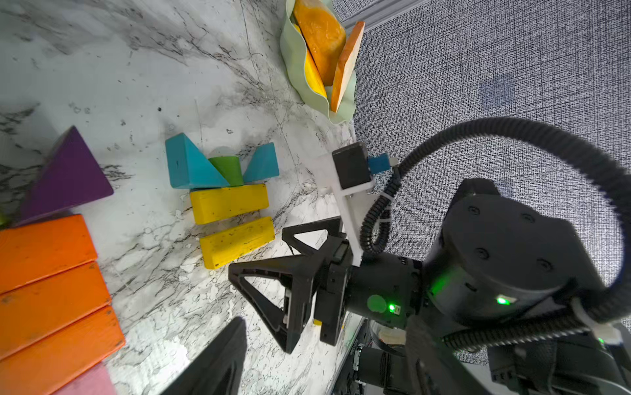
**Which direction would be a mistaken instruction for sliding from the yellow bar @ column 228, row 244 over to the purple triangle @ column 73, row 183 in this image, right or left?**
right

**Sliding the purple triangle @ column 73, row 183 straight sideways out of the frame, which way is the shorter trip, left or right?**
left

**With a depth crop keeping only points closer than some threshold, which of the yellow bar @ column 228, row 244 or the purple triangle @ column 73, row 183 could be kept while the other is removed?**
the purple triangle

